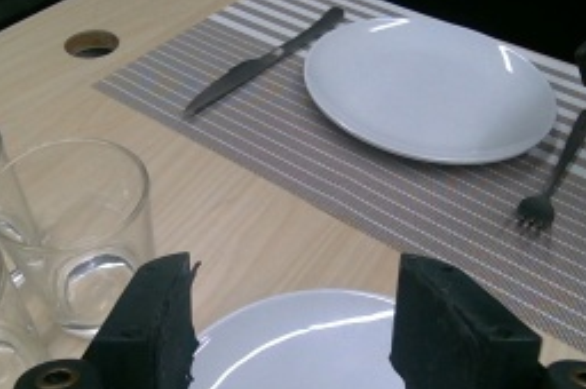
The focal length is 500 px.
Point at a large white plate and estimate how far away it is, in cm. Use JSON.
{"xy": [417, 81], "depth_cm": 42.4}
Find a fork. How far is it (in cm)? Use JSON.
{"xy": [534, 207], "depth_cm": 34.2}
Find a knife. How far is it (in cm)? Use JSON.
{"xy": [252, 67], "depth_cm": 43.3}
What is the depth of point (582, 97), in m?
0.43
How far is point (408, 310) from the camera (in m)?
0.10
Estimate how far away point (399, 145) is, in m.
0.36
